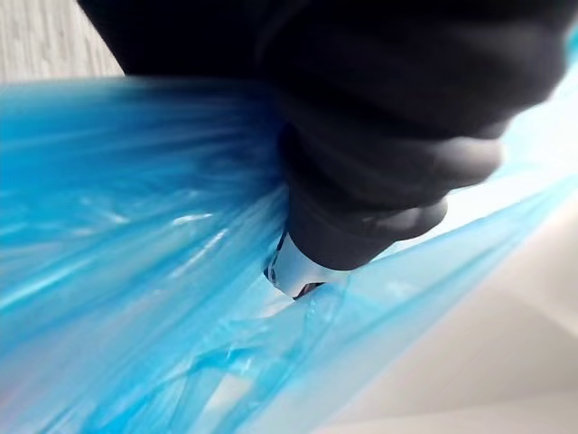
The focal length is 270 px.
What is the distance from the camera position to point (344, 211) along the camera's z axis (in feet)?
0.294

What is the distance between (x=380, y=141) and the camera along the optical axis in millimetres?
70

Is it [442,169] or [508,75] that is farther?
[442,169]

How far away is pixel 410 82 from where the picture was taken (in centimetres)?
5.9

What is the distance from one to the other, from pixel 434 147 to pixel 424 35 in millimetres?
30

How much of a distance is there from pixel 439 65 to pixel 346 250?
7.2cm

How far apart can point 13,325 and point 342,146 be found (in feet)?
0.609

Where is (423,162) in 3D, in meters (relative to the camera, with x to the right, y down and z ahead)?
(0.036, -0.018, 0.078)

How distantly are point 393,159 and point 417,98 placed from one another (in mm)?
16

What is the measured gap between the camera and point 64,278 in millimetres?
155

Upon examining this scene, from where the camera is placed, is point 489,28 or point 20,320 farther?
point 20,320

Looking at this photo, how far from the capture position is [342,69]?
0.199 ft

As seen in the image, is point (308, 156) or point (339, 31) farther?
point (308, 156)

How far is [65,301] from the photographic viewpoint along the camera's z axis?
0.157 meters

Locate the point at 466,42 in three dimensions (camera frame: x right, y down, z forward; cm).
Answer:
(3.4, -3.7, 5.5)

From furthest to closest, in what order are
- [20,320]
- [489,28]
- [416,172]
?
[20,320]
[416,172]
[489,28]

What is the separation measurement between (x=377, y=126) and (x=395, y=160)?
0.036 feet

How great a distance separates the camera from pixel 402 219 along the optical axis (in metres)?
0.095

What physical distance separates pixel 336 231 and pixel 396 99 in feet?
0.163

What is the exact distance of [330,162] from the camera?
0.086m

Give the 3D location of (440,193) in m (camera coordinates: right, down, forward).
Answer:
(0.049, -0.011, 0.093)

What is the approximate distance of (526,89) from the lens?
63 mm

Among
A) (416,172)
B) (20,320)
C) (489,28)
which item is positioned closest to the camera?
(489,28)
